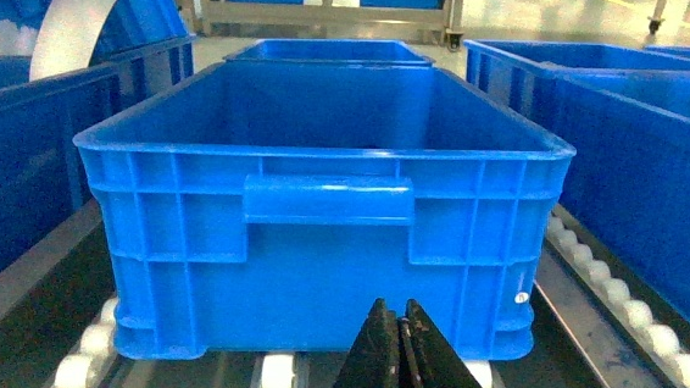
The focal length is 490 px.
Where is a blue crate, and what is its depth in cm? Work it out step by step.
Location: (341, 187)
Opposite edges: (103, 210), (549, 210)
Apparent span = 549 − 103 = 446 px
Actual span ≈ 29.1 cm
Distance from the camera = focal length × actual span / apparent span = 490 × 29.1 / 446 = 32.0 cm
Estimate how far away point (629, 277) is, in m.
0.521
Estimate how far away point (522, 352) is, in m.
0.363
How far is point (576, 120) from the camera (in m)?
0.616
